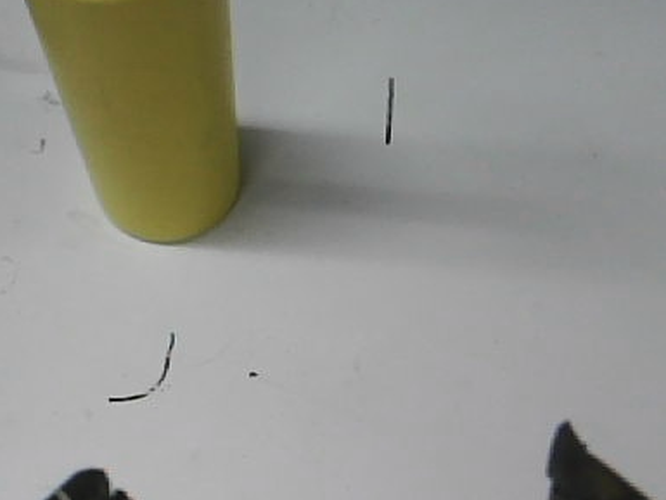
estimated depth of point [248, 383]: 33.4 cm
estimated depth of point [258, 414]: 32.8 cm
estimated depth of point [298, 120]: 39.7 cm
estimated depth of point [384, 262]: 36.4 cm
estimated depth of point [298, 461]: 32.0 cm
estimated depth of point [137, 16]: 24.5 cm
